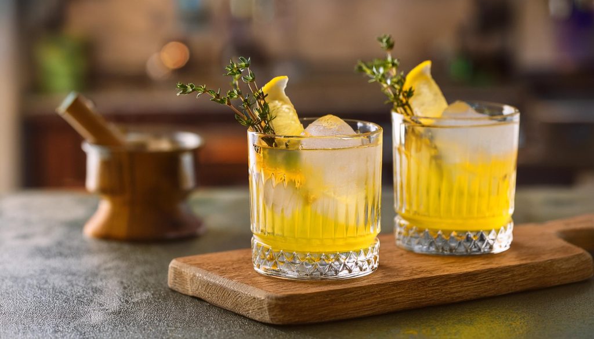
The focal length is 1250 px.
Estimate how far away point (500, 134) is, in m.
0.847
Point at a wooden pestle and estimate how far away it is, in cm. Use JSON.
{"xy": [89, 121], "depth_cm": 94.9}
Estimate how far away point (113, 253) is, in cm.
91.8
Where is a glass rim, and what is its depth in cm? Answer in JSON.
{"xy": [326, 138], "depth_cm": 77.0}
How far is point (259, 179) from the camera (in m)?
0.796
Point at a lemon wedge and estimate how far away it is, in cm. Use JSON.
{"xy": [281, 108], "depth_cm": 79.2}
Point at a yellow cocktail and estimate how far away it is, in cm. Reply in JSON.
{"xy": [315, 202], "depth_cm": 78.2}
